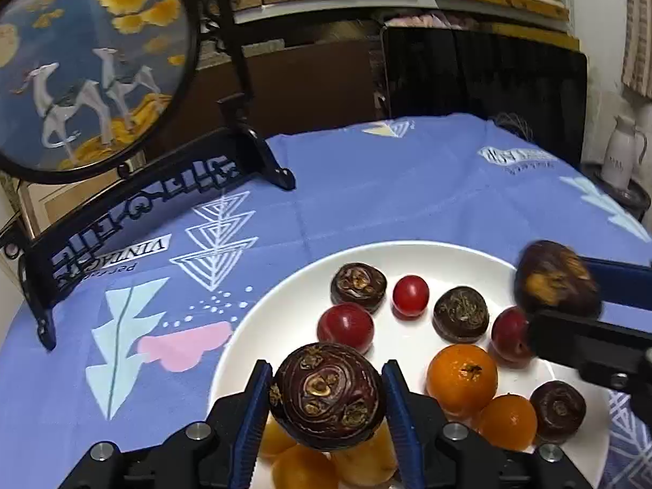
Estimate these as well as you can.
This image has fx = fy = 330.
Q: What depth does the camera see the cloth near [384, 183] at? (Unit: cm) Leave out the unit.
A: 40.3
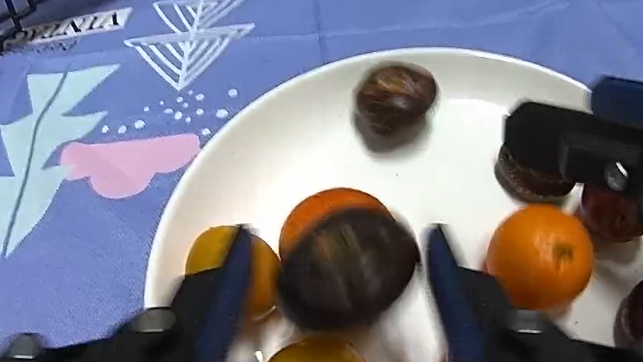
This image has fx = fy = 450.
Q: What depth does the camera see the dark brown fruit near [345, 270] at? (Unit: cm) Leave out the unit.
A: 10.3
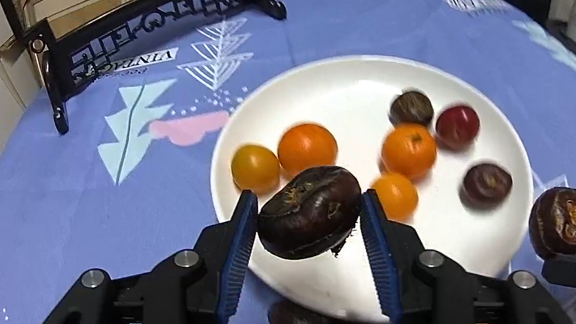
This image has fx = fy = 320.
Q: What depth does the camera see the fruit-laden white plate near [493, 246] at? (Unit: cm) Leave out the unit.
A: 18.2
